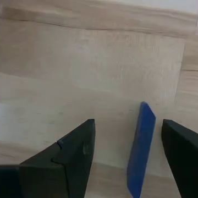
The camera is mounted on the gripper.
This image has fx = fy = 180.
(1) To get the tool pointing straight at the scissors at (141, 145), which way do I go and by how much (m)?
Solution: right 0.004m, down 0.004m
(2) Give me the depth of the scissors at (141, 145). (in m)
Solution: 0.099m
